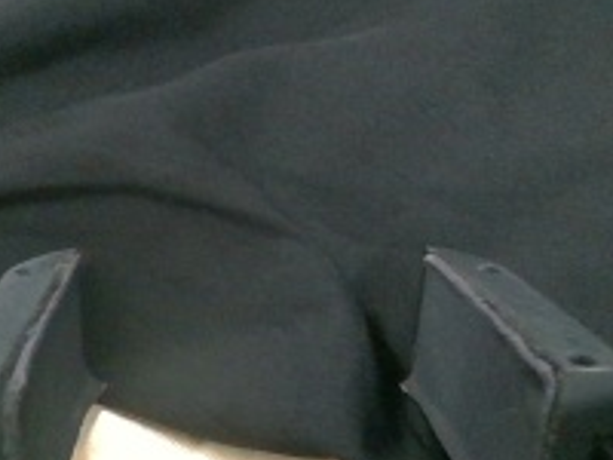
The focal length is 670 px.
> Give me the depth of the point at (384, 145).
Depth: 131 mm.
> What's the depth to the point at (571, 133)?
Somewhere near 137 mm.
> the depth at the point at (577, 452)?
Roughly 73 mm.
